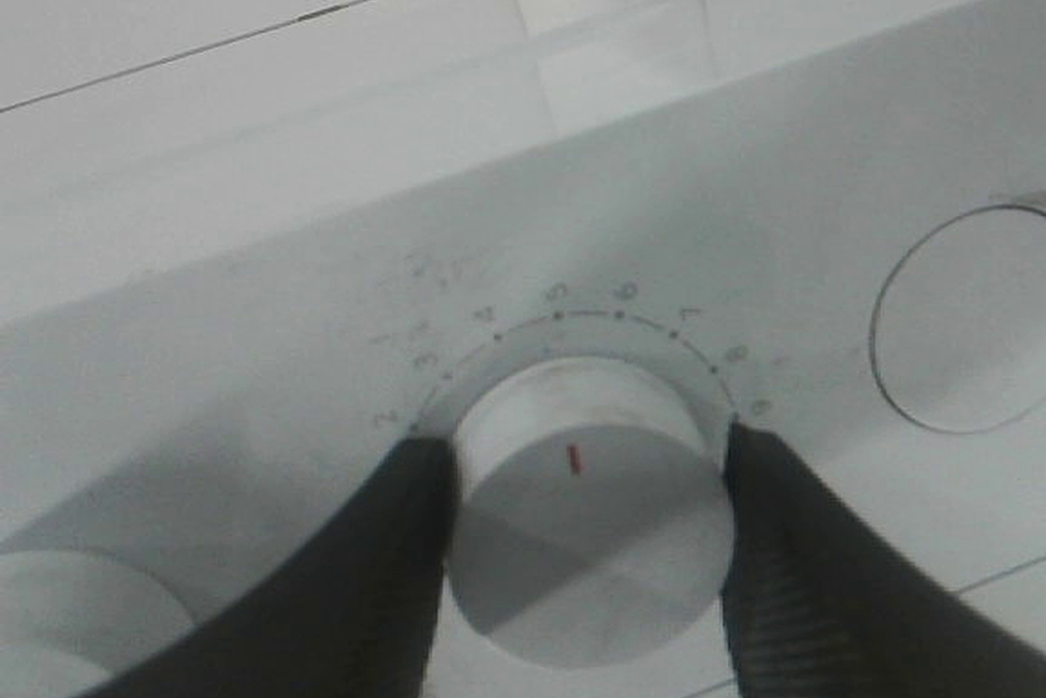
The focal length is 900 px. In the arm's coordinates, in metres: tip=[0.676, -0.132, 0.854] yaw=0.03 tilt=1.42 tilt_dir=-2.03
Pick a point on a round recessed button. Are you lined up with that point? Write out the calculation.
Round recessed button: at (985, 324)
Spot straight below the gripper: (582, 504)
Gap right in the picture ≈ -0.005 m (as if seen from straight overhead; perspective puts the point's pixel right of the landing spot)
Gap up in the picture ≈ -0.007 m (as if seen from straight overhead; perspective puts the point's pixel above the landing spot)
Picture right, in the arm's axes = (cos(yaw), sin(yaw)) = (cos(0.03), sin(0.03)) = (1.000, 0.030)
Picture up, in the arm's axes = (-sin(yaw), cos(yaw)) = (-0.030, 1.000)
Move = gap right · picture right + gap up · picture up = -0.005 · (1.000, 0.030) + (-0.007) · (-0.030, 1.000) = (-0.005, -0.007) m
Target = tip + move = (0.676, -0.132) + (-0.005, -0.007) = (0.671, -0.139) m
Length of the move = √((-0.005)² + (-0.007)²) = 0.009 m
Lined up (within 0.02 m)? 0.009 < 0.02, so yes
